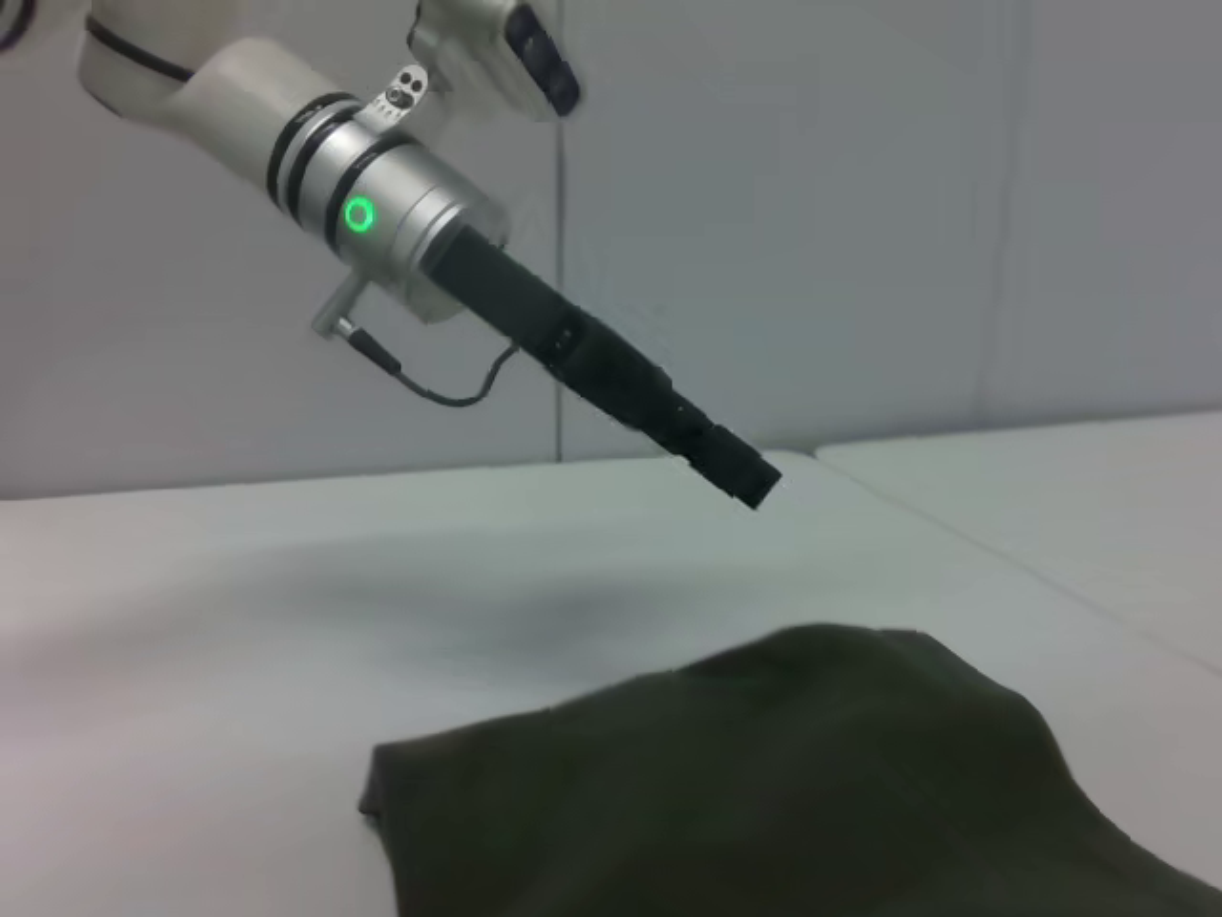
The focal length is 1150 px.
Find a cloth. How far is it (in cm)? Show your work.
Position in the image: (821, 772)
Endpoints: (371, 771), (1068, 771)
Span in the image = 1068 - 371 = 697 px
True span ≈ 27.5 cm
Distance from the camera = focal length · true span / span in the image = 1150 · 27.5 / 697 = 45.4 cm
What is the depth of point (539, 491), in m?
0.842
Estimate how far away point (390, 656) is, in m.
0.577
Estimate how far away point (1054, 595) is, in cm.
67.4
